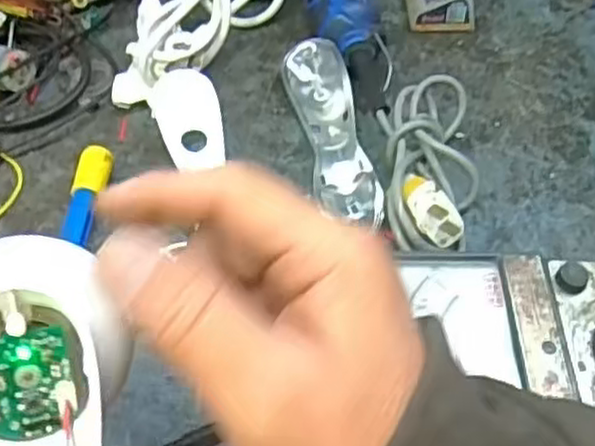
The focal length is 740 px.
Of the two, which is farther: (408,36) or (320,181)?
(408,36)

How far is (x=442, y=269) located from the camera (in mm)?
378

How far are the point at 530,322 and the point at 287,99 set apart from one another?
0.800 feet

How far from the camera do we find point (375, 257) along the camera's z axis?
0.222m

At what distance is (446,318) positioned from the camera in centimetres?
36.1

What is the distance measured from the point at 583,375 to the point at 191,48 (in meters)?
0.320

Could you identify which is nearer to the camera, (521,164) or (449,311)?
(449,311)

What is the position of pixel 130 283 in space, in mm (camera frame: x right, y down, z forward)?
(-45, 16, 202)

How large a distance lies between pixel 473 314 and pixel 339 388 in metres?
0.178

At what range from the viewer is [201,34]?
19.84 inches

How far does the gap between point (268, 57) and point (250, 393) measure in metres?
0.394

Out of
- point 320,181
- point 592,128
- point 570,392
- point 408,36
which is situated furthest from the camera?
point 408,36

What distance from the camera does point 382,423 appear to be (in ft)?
0.678

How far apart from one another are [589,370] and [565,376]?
0.79 inches

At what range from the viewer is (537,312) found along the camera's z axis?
35.6 centimetres

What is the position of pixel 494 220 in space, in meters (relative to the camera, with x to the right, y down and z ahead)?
(0.122, -0.002, 0.454)

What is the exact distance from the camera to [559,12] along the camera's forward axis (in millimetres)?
575

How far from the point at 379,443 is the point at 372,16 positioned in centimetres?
38.3

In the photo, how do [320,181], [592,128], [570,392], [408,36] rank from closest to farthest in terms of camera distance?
[570,392]
[320,181]
[592,128]
[408,36]

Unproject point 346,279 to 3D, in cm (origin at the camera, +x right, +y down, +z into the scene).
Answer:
(1.4, 1.7, 21.7)

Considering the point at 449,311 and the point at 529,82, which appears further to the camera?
the point at 529,82

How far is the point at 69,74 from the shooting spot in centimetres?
53.9

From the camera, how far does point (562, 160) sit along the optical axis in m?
0.483
